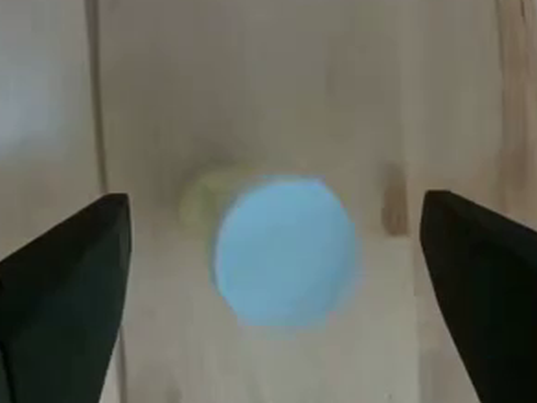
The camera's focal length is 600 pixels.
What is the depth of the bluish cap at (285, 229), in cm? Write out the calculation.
Physical span ≈ 2.6 cm
Opposite edges: (285, 175), (285, 326)
Apparent span = 326 − 175 = 151 px
Depth = focal length × physical span / apparent span = 600 × 2.6 / 151 = 10.3 cm
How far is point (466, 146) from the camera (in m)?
0.180
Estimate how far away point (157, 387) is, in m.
0.159
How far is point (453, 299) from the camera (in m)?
0.095
